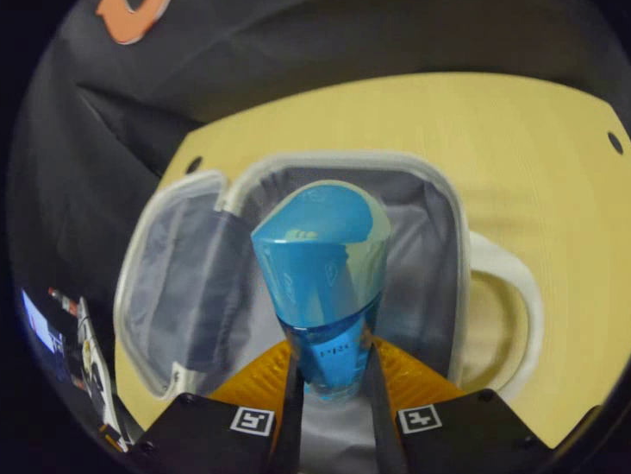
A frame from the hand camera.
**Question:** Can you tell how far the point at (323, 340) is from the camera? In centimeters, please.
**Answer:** around 8.8 centimeters

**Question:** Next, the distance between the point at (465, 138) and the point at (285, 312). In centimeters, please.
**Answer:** around 33.3 centimeters

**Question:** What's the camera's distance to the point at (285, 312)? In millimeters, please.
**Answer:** around 82 millimeters

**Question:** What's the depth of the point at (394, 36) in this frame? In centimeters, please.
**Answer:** around 30.4 centimeters

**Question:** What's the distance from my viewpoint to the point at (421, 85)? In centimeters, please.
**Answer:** around 36.3 centimeters

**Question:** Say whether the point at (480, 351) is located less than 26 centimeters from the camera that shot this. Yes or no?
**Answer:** yes

